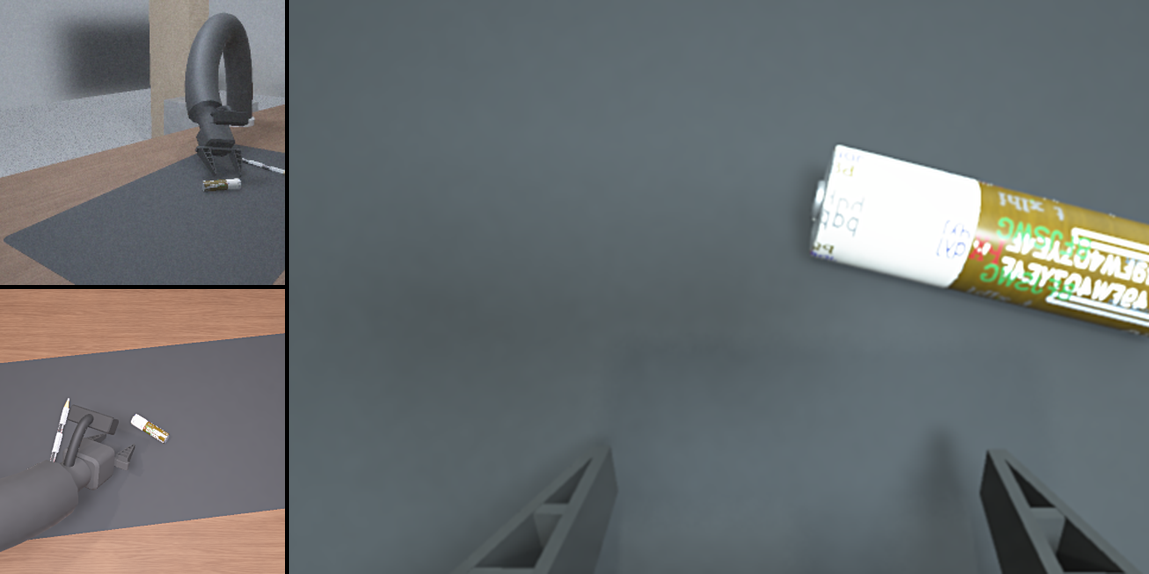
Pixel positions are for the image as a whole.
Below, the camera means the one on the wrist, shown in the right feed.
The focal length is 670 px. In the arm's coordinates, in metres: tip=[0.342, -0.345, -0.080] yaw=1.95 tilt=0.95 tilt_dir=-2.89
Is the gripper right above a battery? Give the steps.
Battery: pixel (1013, 247)
Going straight down, the gripper lands at: (788, 483)
Offset right in the picture ~ 0.032 m
Offset up in the picture ~ 0.035 m
Picture right, in the arm's axes = (cos(yaw), sin(yaw)) = (cos(1.95), sin(1.95)) = (-0.370, 0.929)
Picture up, in the arm's axes = (-sin(yaw), cos(yaw)) = (-0.929, -0.370)
Move = offset right * picture right + offset up * picture up = 0.032 * (-0.370, 0.929) + 0.035 * (-0.929, -0.370) = (-0.044, 0.017) m
New position = tip + move = (0.342, -0.345) + (-0.044, 0.017) = (0.298, -0.328) m
Distance to move = sqrt((-0.044)**2 + 0.017**2) = 0.047 m
Lined up (within 0.02 m)? 0.047 >= 0.02, so no
